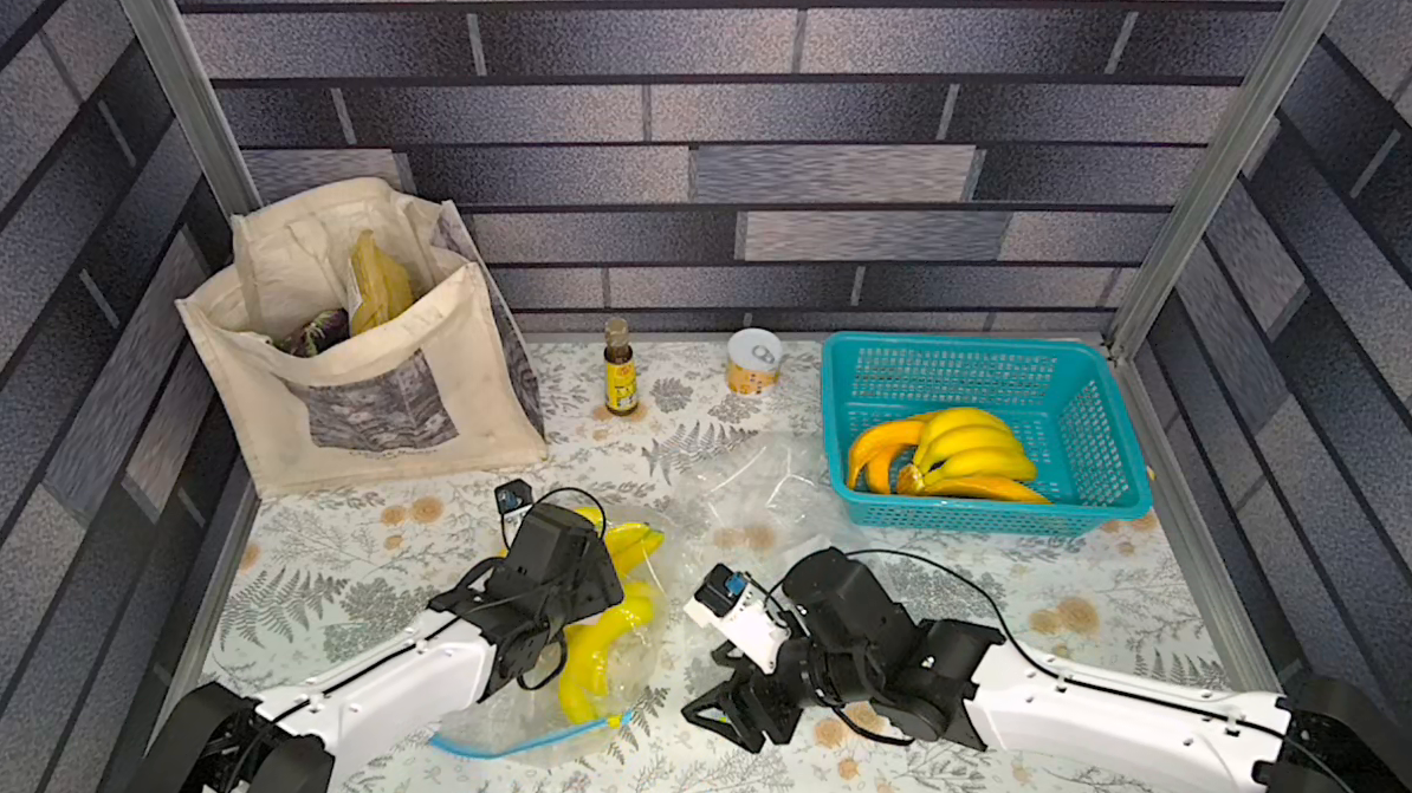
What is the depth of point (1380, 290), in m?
0.816
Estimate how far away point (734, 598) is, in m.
0.711
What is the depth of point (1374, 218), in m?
0.825
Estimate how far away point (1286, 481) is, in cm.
94.6
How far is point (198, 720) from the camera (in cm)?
45.7
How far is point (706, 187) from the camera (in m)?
1.090
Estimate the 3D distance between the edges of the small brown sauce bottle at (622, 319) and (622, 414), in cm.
14.0
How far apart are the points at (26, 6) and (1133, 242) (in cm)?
125.2
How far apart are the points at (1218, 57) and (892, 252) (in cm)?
41.4
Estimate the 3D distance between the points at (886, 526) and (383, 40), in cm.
79.1
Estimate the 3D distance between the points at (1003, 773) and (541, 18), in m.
0.920
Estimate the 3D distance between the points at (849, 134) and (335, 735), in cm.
86.0
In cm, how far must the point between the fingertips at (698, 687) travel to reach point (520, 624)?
21.9
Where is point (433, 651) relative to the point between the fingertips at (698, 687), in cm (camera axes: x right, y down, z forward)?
-18.7, -9.2, -21.3
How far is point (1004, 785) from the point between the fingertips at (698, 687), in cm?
32.9
